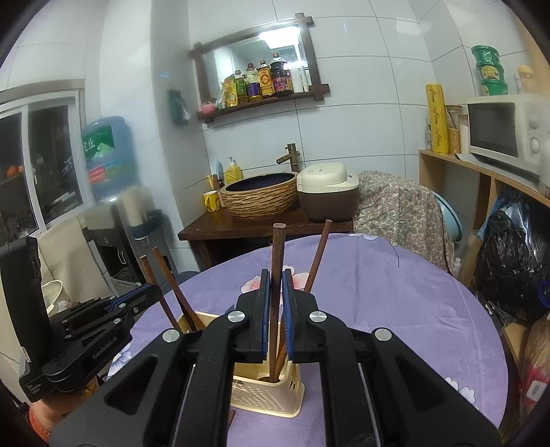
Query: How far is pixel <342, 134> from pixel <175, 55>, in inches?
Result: 42.7 in
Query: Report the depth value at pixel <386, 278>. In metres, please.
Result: 0.411 m
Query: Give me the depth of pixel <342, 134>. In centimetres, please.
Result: 104.1 cm
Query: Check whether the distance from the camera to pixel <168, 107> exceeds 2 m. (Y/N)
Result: N
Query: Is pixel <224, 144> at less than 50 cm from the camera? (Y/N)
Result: N
